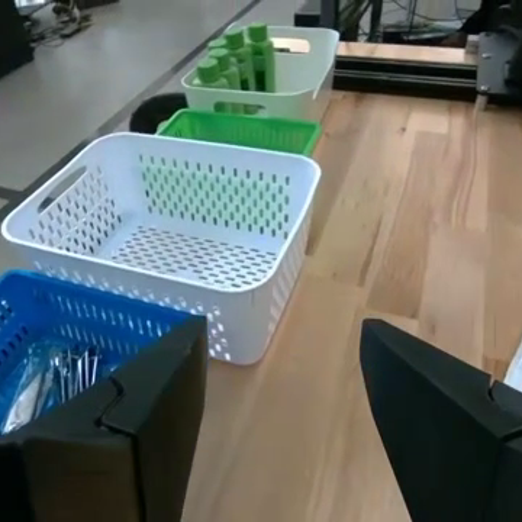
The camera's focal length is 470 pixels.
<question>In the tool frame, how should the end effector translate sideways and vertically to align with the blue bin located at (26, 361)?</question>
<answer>166 mm left, then 122 mm down</answer>
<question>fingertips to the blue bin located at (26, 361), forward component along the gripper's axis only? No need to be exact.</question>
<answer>190 mm</answer>
